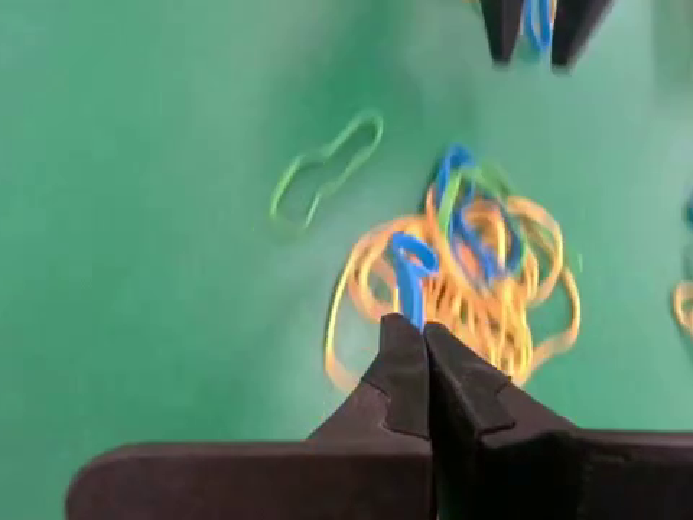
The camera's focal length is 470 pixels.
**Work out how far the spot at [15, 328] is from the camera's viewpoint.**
About 18cm.

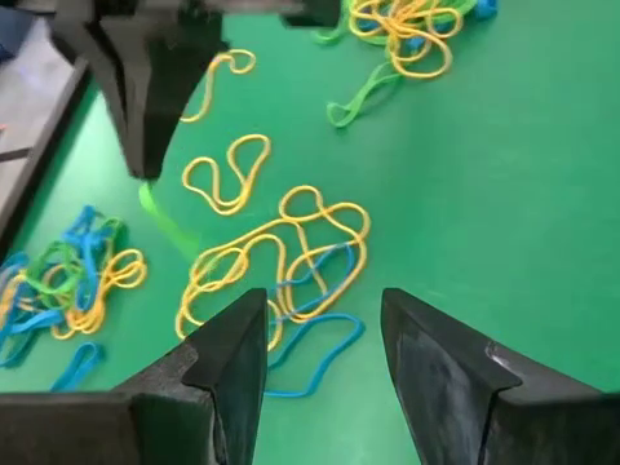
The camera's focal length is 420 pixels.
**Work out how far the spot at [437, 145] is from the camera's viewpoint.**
About 29cm.

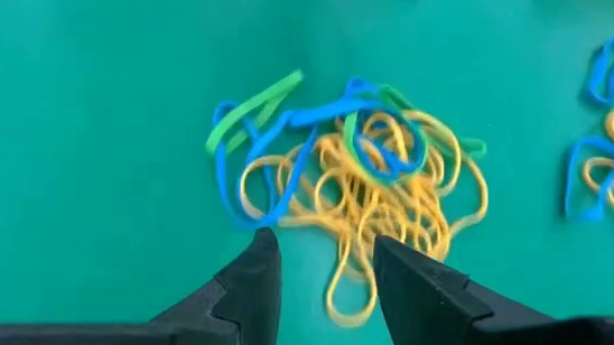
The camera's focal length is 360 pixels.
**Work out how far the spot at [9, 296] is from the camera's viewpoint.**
About 17cm.

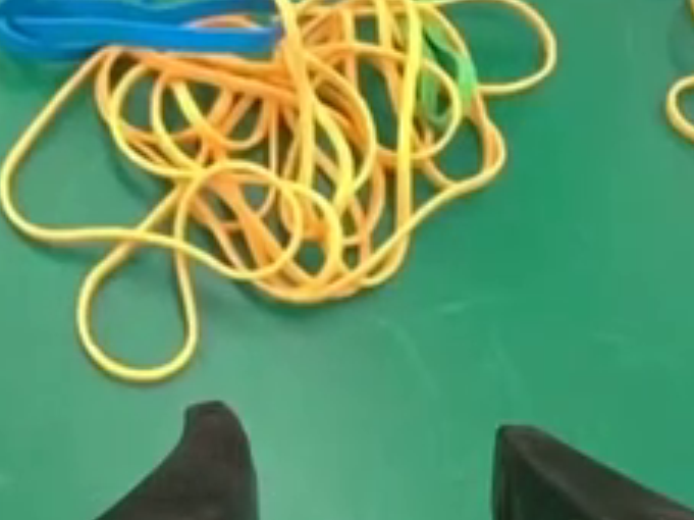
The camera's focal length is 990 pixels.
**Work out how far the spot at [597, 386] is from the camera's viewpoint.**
About 24cm.

